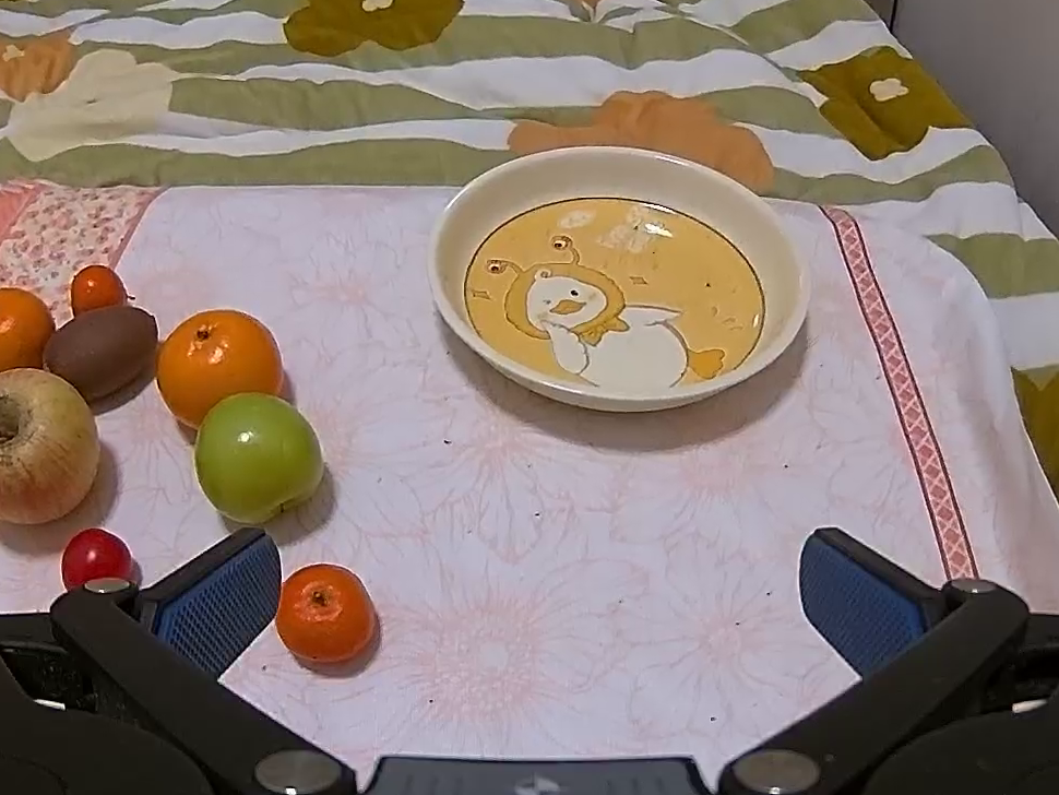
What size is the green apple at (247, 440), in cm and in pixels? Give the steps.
Actual size: about 5.3 cm
Endpoints: (224, 398), (284, 508)
Size in pixels = sqrt((284 - 224)^2 + (508 - 398)^2) = 125 px
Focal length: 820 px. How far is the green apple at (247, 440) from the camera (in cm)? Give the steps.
Distance from the camera = focal length * actual size / size in pixels = 820 * 5.3 / 125 = 34.8 cm
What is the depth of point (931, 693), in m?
0.066
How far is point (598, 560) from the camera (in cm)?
33.6
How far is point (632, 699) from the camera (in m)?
0.292
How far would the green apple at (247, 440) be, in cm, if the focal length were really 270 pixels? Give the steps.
Distance from the camera = focal length * actual size / size in pixels = 270 * 5.3 / 125 = 11.4 cm
